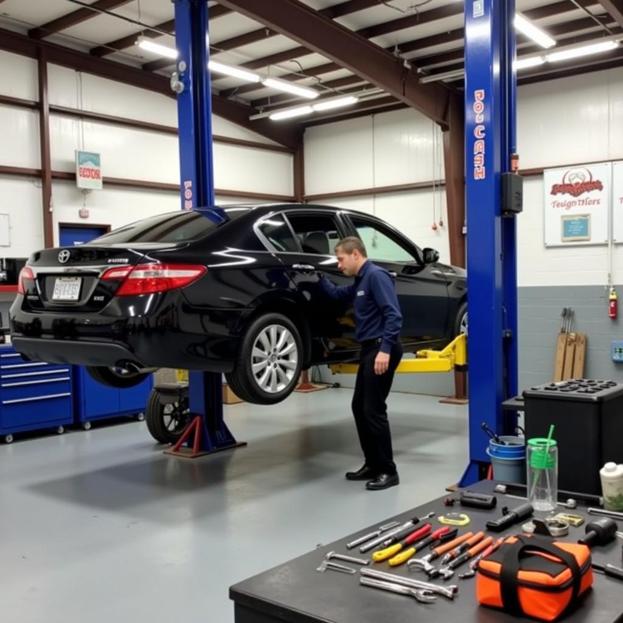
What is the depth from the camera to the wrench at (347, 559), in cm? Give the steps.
Edges: (325, 554), (369, 561)
True size parallel to the image plane ~ 10.3 cm
Size in the image = sqrt((369 - 325)**2 + (561 - 554)**2) = 45 px
Focal length ~ 690 px
Depth = focal length * true size / size in the image = 690 * 10.3 / 45 = 157.9 cm
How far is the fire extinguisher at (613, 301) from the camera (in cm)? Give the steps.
Edges: (613, 285), (613, 320)
True size parallel to the image plane ~ 39.2 cm
Size in the image = 320 - 285 = 35 px
Depth = focal length * true size / size in the image = 690 * 39.2 / 35 = 772.8 cm
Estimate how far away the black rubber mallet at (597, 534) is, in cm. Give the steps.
Edges: (579, 538), (615, 538)
True size parallel to the image plane ~ 8.8 cm
Size in the image = 615 - 579 = 36 px
Depth = focal length * true size / size in the image = 690 * 8.8 / 36 = 168.7 cm
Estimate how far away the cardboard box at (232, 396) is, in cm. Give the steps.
Edges: (227, 383), (227, 404)
True size parallel to the image plane ~ 25.9 cm
Size in the image = 404 - 383 = 21 px
Depth = focal length * true size / size in the image = 690 * 25.9 / 21 = 851.0 cm
